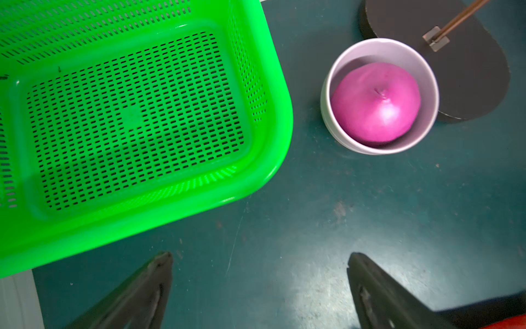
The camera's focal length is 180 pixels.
**Hooking the pink ball and towing it rightward across the picture would take it which way, away from the centre or toward the centre?**
away from the centre

**Would turning the camera right swing it away from or toward the green basket at <146, 107>?**
away from

